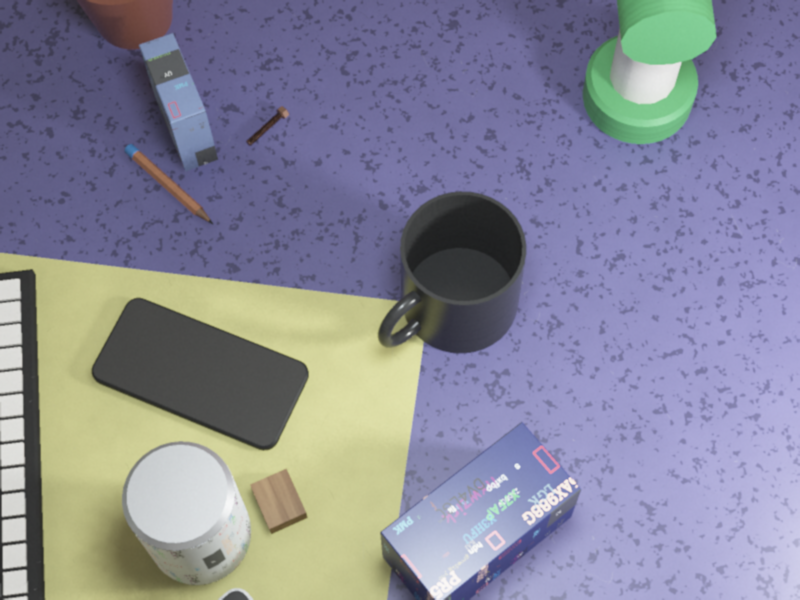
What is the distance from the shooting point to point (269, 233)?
1133mm

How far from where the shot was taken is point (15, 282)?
1099 mm

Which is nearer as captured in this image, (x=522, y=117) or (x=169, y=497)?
(x=169, y=497)

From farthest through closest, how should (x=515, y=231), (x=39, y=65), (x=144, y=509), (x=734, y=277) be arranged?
(x=39, y=65)
(x=734, y=277)
(x=515, y=231)
(x=144, y=509)

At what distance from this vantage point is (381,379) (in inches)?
42.59

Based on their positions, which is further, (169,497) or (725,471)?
(725,471)

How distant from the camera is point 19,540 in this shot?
1.02 meters

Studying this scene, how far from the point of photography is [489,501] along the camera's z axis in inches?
38.10

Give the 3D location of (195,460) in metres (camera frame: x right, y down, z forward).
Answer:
(-0.135, 0.106, 0.943)

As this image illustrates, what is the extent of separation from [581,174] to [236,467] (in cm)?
36.2

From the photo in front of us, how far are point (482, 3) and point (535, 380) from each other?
0.34 m

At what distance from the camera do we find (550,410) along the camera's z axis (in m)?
1.07

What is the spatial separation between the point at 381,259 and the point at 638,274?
20.1cm

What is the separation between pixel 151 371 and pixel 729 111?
0.51 m

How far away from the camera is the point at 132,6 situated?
113.1cm

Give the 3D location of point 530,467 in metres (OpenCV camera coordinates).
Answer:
(0.089, 0.115, 0.977)

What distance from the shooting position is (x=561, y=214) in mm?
1137
